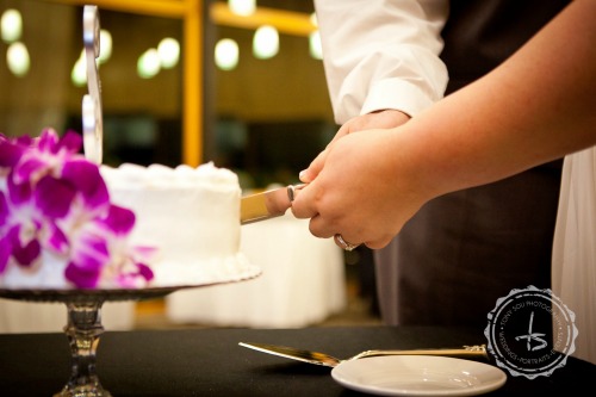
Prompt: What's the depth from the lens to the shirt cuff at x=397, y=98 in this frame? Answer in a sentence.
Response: In this image, the depth of the shirt cuff at x=397, y=98 is roughly 150.0 centimetres.

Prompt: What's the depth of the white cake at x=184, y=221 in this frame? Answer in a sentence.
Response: In this image, the depth of the white cake at x=184, y=221 is roughly 108.4 centimetres.

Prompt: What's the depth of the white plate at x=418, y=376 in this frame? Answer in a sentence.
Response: In this image, the depth of the white plate at x=418, y=376 is roughly 113.5 centimetres.

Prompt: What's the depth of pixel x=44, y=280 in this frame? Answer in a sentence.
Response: In this image, the depth of pixel x=44, y=280 is roughly 100.7 centimetres.

